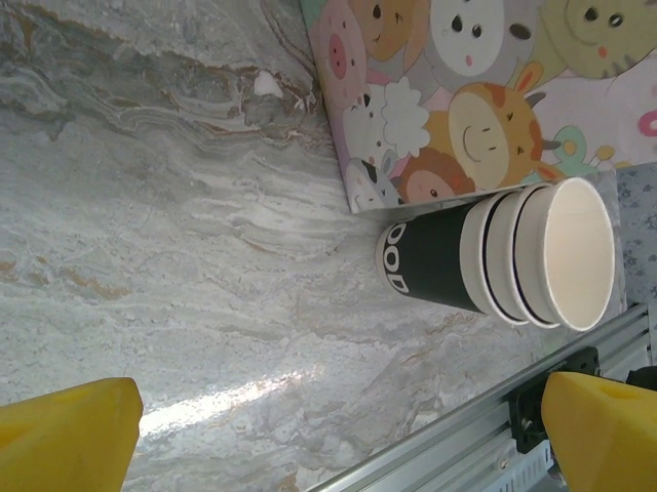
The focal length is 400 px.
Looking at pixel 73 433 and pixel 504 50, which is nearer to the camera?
pixel 73 433

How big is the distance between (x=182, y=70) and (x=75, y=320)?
0.158 m

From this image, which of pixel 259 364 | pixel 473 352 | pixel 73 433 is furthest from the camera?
pixel 473 352

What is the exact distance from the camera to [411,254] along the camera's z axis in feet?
0.955

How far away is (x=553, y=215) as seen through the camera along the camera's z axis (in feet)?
0.690

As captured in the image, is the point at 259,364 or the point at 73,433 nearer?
the point at 73,433

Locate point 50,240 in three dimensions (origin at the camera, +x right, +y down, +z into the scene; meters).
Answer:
(-0.146, -0.003, 0.206)

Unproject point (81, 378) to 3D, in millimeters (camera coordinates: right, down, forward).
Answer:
(-134, 70, 212)

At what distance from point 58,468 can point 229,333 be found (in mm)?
193

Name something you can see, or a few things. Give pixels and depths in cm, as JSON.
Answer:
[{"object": "cartoon-printed bag", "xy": [462, 92], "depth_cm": 20.4}, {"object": "takeout coffee", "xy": [503, 251], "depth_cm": 22.2}]

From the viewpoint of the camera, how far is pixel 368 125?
0.866ft

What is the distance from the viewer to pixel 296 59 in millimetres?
293

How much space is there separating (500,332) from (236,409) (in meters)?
0.295

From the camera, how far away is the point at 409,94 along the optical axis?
229 millimetres

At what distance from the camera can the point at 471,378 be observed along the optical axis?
0.399 meters

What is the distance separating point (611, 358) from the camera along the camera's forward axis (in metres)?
0.587

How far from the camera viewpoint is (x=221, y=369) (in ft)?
0.838

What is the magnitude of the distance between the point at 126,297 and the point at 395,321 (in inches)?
8.21
